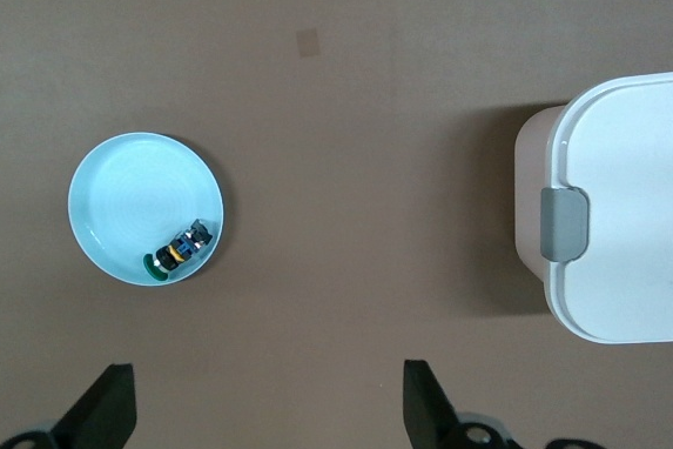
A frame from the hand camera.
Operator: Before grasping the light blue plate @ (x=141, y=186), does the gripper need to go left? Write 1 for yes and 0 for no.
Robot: 1
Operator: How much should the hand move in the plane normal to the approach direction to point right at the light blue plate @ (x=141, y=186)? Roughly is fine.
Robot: Move 0.18 m left and 0.04 m up.
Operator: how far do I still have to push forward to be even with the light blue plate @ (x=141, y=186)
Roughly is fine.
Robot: About 0.39 m along the axis.
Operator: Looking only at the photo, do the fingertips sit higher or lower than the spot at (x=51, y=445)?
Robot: The fingertips are higher in the photo.
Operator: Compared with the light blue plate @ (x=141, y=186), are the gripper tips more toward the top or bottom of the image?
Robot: The gripper tips are nearer the bottom of the image than the light blue plate @ (x=141, y=186).
